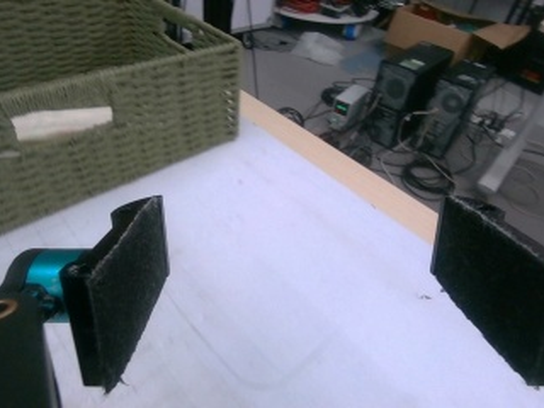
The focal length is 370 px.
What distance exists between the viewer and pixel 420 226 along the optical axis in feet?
1.32

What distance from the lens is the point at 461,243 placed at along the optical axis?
0.09 metres

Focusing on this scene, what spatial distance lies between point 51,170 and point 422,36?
2.53 meters

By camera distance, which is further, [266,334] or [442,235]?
[266,334]

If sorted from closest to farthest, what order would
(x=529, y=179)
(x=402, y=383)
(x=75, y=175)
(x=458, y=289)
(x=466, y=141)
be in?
(x=458, y=289) < (x=402, y=383) < (x=75, y=175) < (x=529, y=179) < (x=466, y=141)

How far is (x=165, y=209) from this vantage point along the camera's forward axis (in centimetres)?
36.8

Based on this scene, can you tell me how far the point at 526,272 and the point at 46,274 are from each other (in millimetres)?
93

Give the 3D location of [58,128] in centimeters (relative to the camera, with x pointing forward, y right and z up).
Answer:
(31.0, -18.3, 6.5)

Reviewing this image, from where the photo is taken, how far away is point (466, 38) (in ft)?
7.06

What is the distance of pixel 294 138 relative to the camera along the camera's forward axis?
1.700ft

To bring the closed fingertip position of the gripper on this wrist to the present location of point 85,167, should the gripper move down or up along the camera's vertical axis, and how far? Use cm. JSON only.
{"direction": "up", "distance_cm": 4.1}

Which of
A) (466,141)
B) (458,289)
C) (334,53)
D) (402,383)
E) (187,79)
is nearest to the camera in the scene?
(458,289)

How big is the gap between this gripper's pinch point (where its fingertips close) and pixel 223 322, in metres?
0.20

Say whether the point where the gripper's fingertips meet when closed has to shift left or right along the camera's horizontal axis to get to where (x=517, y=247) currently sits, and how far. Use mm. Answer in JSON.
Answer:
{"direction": "right", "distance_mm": 43}

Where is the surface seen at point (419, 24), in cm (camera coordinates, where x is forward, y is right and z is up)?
(232.7, 91.8, 112.4)

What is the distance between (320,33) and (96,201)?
2.74 m

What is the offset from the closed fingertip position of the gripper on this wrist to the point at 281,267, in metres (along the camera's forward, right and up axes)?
(0.220, 0.002, -0.051)

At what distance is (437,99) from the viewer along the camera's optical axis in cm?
155.1

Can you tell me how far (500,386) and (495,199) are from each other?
4.758 ft

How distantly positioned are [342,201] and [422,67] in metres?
1.33

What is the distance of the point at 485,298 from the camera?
0.274 feet

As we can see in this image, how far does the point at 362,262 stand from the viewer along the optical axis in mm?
348

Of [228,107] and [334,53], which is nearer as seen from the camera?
[228,107]

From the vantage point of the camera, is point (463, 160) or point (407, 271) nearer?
point (407, 271)

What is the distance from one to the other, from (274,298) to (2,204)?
9.70 inches

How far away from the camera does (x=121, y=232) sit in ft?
0.26

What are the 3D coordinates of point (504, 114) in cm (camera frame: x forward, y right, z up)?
(206.5, 127.9, 49.4)
